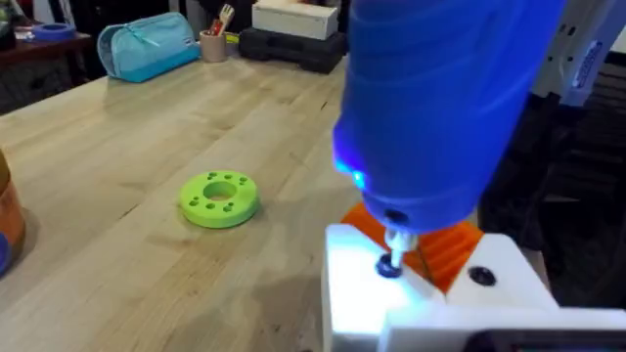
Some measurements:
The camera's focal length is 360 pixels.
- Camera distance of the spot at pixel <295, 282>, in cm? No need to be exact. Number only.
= 34
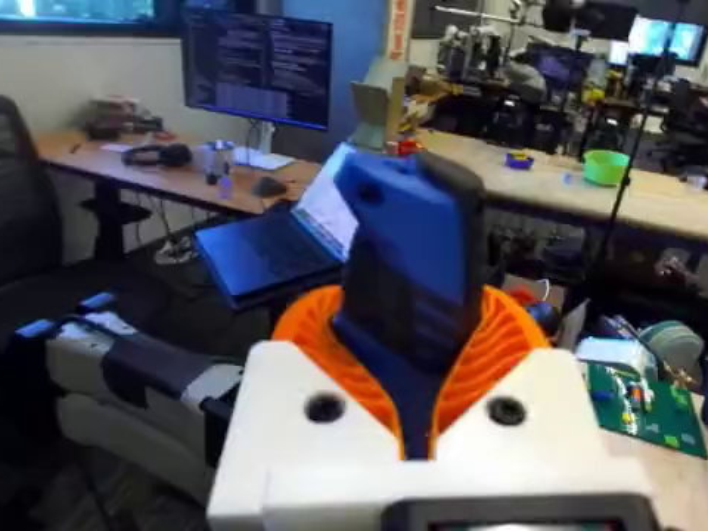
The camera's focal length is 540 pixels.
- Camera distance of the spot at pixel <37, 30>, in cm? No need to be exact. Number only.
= 226
